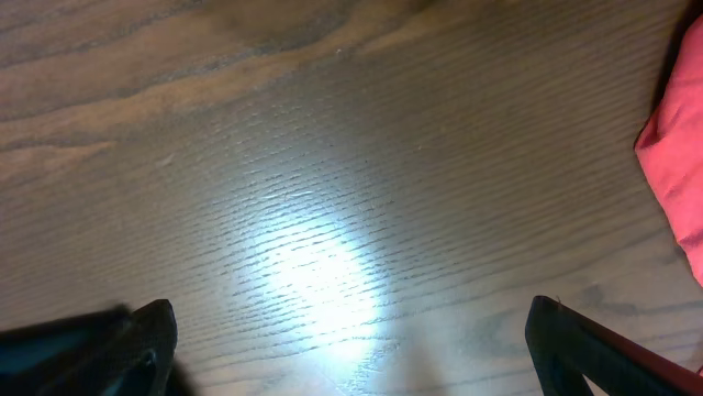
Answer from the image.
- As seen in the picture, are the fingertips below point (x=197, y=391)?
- No.
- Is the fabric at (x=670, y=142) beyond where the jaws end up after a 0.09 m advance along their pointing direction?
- Yes
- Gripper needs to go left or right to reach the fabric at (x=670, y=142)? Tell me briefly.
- The fabric at (x=670, y=142) is positioned to the gripper's right.
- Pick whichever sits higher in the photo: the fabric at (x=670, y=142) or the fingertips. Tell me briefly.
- The fabric at (x=670, y=142) is higher in the photo.
